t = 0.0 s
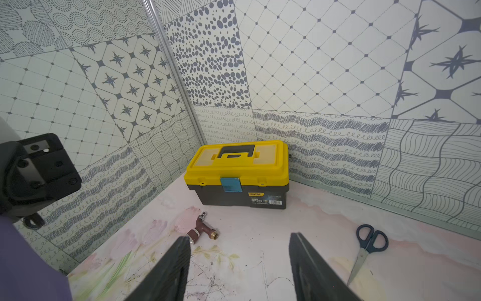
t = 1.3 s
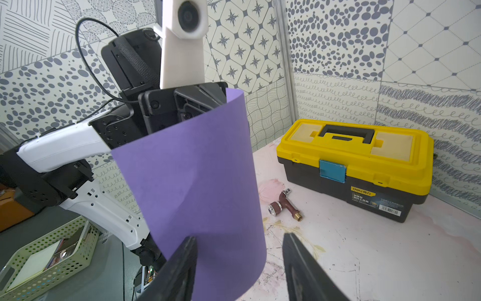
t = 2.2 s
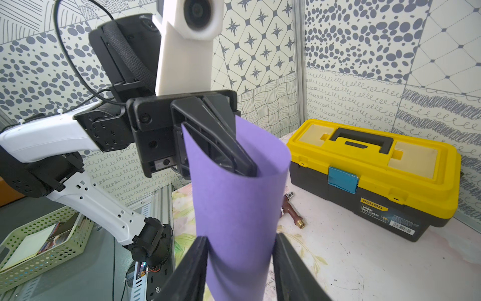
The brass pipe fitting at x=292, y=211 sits 517 millimetres from the camera.
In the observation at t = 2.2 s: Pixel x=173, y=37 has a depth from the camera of 121 millimetres.
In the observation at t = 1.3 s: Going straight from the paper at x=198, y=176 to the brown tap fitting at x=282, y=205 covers 530 millimetres.
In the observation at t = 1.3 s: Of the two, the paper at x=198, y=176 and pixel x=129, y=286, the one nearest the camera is the paper at x=198, y=176.
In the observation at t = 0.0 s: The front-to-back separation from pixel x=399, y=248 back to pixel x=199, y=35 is 214 millimetres.
